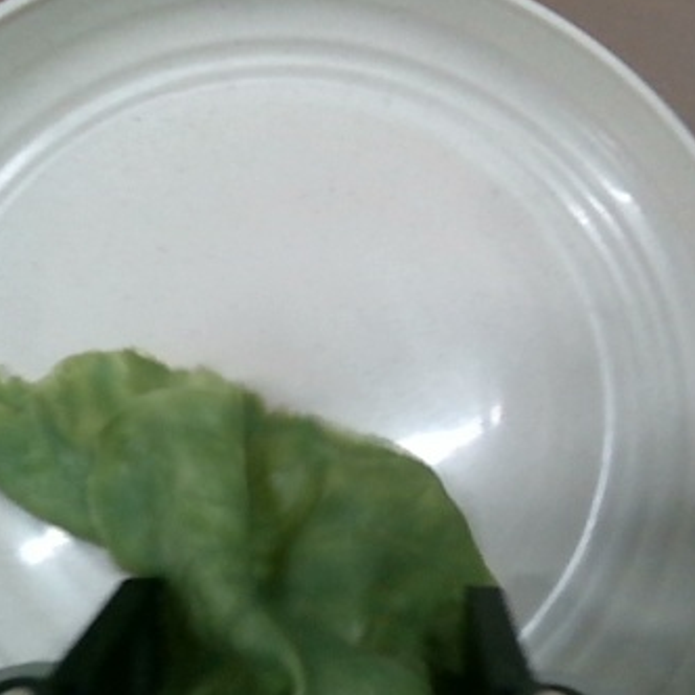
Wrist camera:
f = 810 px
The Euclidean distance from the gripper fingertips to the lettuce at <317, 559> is 3.0 cm.
